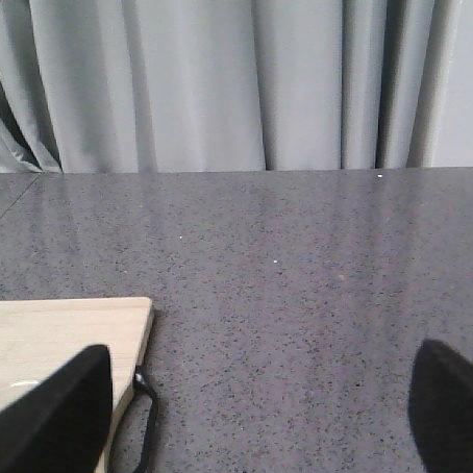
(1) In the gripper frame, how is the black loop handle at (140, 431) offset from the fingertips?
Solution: Left 8.6 cm, down 17.3 cm, forward 18.1 cm.
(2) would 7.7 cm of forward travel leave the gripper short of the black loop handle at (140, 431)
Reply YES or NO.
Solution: YES.
